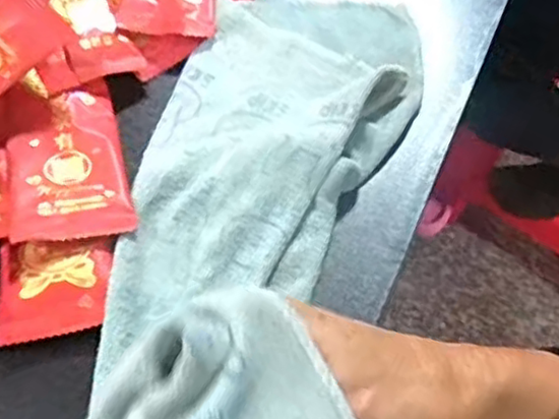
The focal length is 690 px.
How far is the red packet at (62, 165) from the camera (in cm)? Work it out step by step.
Opposite edges: (79, 88), (78, 241)
True span ≈ 6.8 cm
Span in the image = √((79 − 78)² + (241 − 88)²) = 153 px
Depth = focal length × true span / span in the image = 690 × 6.8 / 153 = 30.7 cm
